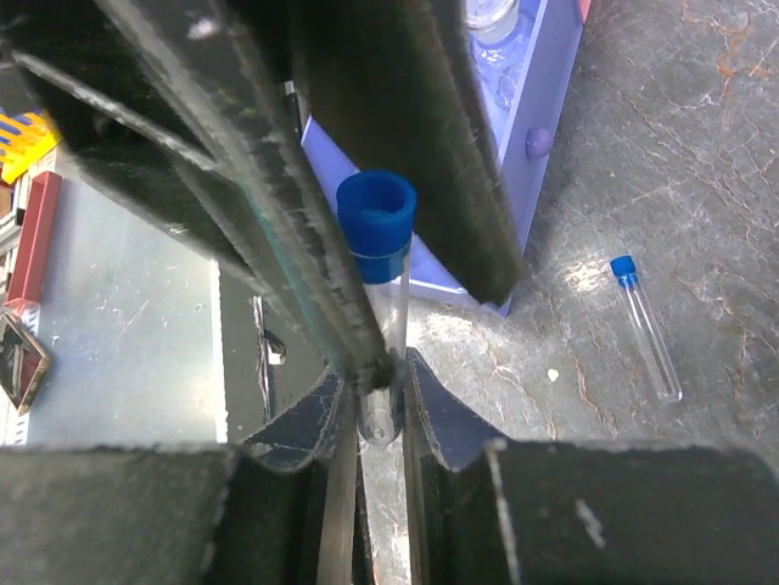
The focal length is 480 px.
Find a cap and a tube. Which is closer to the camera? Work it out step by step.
Cap: pixel (374, 200), depth ≈ 7.7 cm
Tube: pixel (653, 350), depth ≈ 27.5 cm
Compare the depths: 7.7 < 27.5
Answer: cap
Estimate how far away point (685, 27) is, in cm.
30.9
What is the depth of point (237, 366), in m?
0.43
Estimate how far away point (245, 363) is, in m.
0.43
